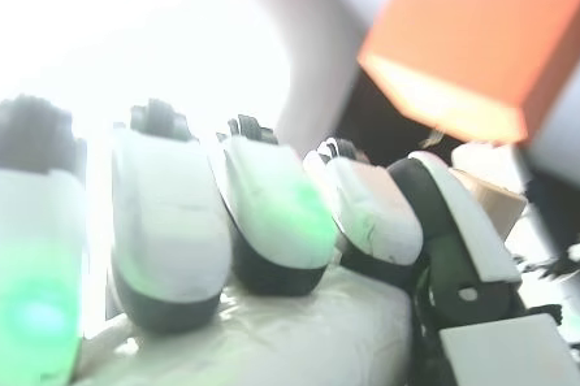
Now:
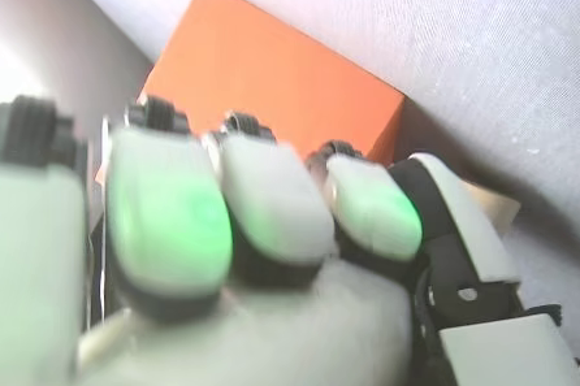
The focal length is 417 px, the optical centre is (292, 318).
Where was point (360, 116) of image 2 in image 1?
out of view
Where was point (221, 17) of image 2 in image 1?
out of view
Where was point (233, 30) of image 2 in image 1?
out of view
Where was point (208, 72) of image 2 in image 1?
out of view
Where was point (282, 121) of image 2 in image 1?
out of view
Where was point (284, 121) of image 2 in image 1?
out of view
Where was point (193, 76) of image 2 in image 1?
out of view
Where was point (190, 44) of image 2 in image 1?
out of view
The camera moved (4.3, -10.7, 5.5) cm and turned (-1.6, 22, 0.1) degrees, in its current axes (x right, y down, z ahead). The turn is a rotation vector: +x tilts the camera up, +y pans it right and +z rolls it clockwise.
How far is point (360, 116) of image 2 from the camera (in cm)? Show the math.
Match in image 1: out of view, so can't triangulate
Estimated depth ≈ 16.2 cm
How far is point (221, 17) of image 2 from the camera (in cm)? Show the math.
Match in image 1: out of view, so can't triangulate
Estimated depth ≈ 16.2 cm
